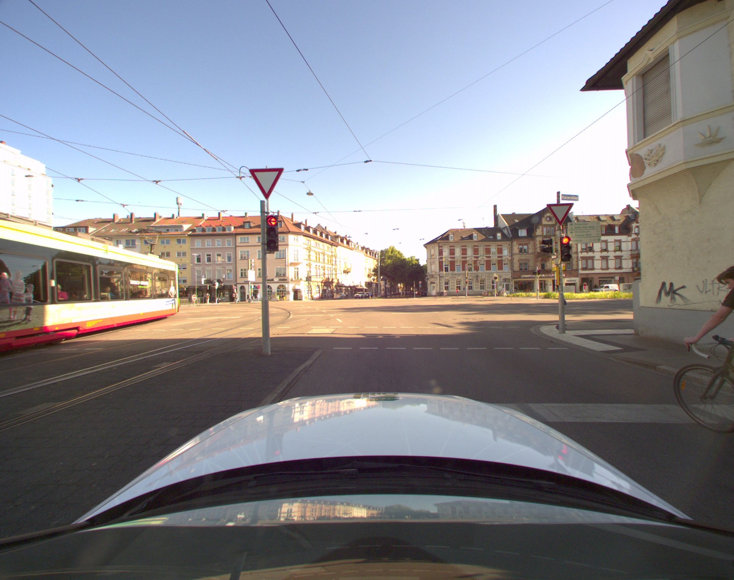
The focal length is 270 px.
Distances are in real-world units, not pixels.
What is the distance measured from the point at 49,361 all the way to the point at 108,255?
5549 mm

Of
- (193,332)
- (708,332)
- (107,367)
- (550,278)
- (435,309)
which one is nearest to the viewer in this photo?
(708,332)

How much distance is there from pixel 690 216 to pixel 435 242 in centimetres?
5179

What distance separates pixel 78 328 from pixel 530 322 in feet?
55.2

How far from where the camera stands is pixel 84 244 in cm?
881

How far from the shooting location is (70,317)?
26.7 ft

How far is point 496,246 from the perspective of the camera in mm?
57530

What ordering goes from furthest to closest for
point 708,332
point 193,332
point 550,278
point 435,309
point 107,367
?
point 550,278 > point 435,309 > point 193,332 > point 107,367 > point 708,332

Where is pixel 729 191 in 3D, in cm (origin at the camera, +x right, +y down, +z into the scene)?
(729, -194, 560)

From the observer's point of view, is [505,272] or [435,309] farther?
[505,272]

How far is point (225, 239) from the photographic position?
5835cm

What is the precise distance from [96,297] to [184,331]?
285 cm

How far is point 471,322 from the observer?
12.1 m

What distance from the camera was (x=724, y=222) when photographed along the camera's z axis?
571 centimetres

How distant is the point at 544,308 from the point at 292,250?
164 feet

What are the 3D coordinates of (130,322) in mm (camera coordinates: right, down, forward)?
(-10189, 1413, 11582)

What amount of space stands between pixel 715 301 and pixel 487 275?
191 ft

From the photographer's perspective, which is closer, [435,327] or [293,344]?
[293,344]

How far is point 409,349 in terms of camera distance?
274 inches

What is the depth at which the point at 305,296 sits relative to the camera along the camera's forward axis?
60.5 m

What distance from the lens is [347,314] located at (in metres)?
16.3

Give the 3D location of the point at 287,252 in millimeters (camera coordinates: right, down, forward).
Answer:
(-17985, -7399, 57959)

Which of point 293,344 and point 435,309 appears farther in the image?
point 435,309
